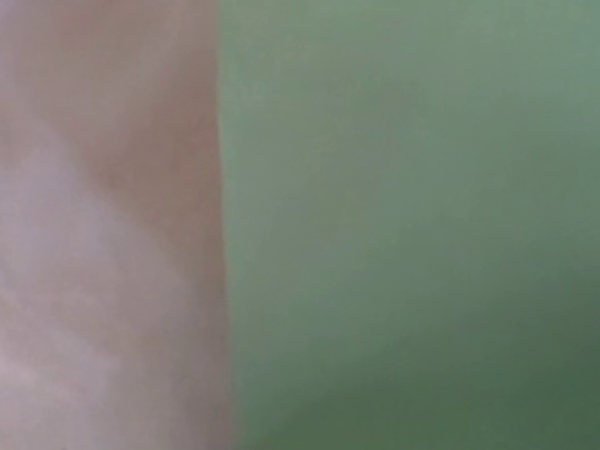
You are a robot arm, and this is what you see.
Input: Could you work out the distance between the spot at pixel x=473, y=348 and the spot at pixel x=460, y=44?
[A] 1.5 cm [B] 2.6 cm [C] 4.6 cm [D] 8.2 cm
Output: B
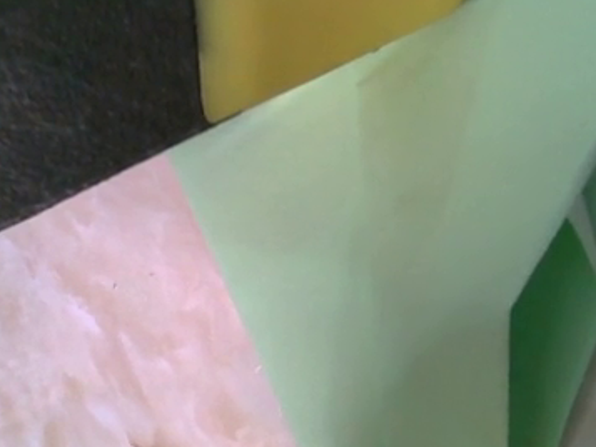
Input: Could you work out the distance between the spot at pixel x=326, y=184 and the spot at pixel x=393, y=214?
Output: 1.3 cm
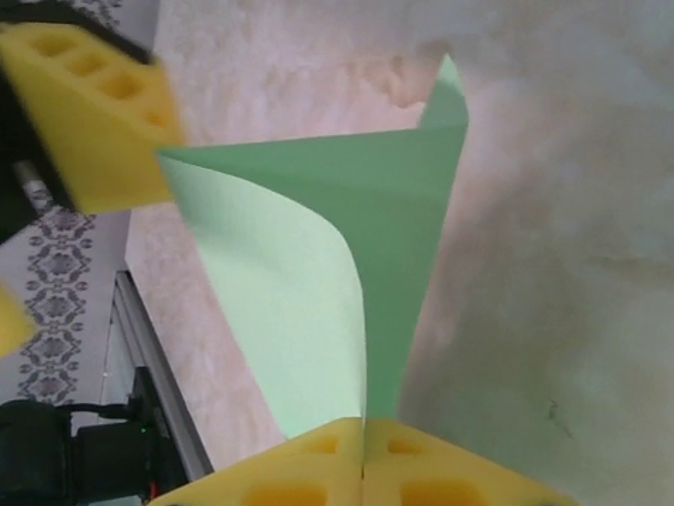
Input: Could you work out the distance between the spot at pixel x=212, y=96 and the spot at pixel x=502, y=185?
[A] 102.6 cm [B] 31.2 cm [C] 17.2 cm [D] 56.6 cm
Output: B
